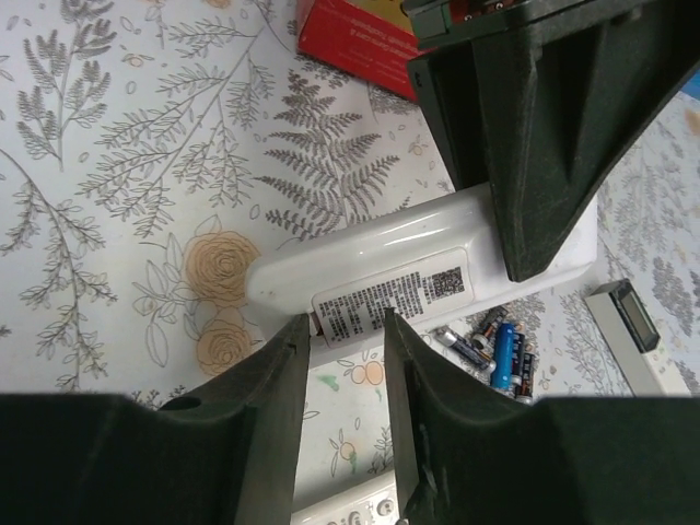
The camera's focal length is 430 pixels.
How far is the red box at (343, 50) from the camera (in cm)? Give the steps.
Real span ≈ 7.4 cm
Edges: (300, 50), (418, 50)
Apparent span = 418 − 300 = 118 px
Distance from the camera = focal length × real span / apparent span = 430 × 7.4 / 118 = 27.0 cm
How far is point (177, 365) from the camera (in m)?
0.20
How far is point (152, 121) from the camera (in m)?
0.22
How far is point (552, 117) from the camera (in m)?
0.12
